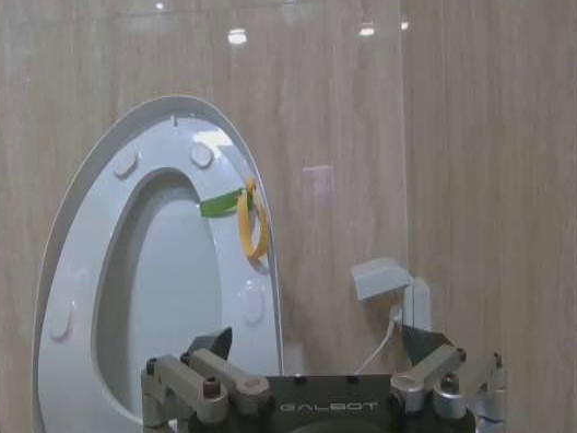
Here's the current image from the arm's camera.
Does the point at (2, 116) appear closer to the camera than the point at (493, 283) in this picture?
No.
The point at (458, 296) or the point at (171, 80): which one is nearer the camera?
point at (458, 296)
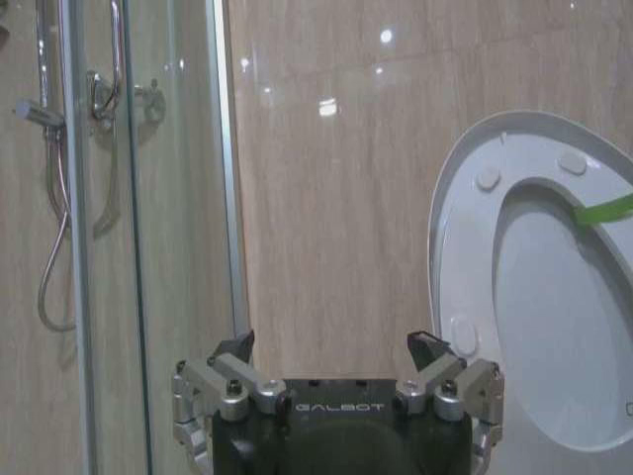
Does the point at (531, 402) appear closer to the camera than the point at (305, 317) in this picture?
Yes.
The point at (117, 21) or the point at (286, 364): which one is nearer the camera?
point at (117, 21)
